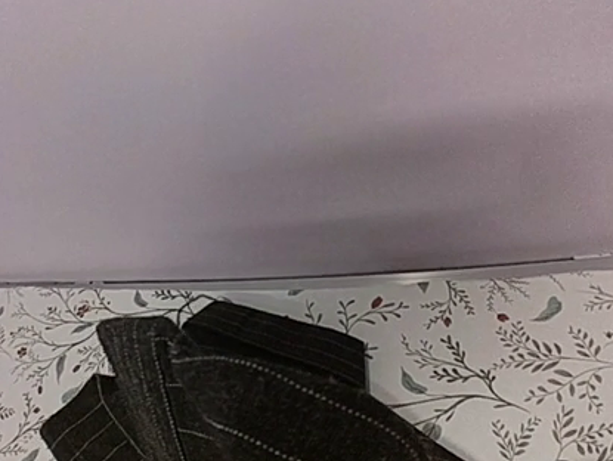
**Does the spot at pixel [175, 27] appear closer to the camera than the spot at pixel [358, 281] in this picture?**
Yes.

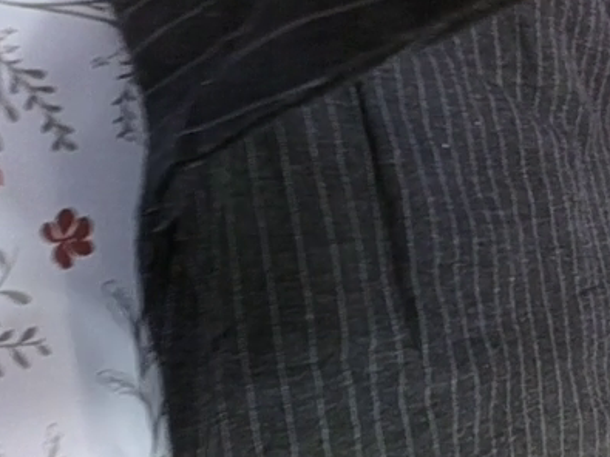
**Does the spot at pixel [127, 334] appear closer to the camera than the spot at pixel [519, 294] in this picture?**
Yes.

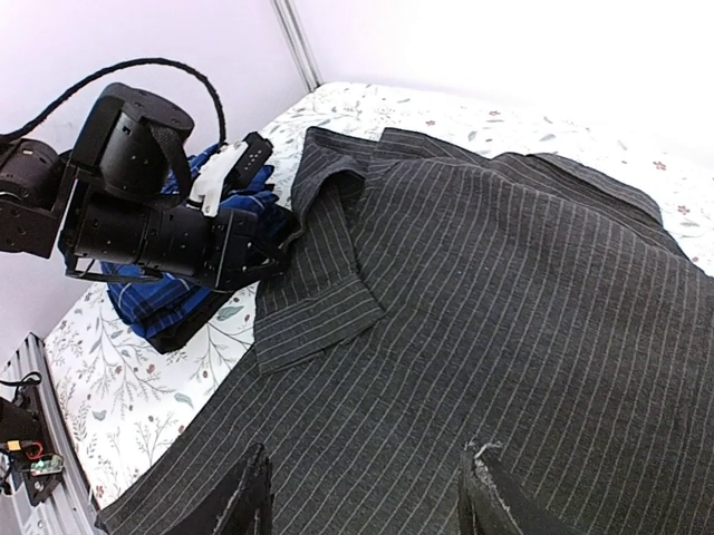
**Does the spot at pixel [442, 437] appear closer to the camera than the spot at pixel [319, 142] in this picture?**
Yes.

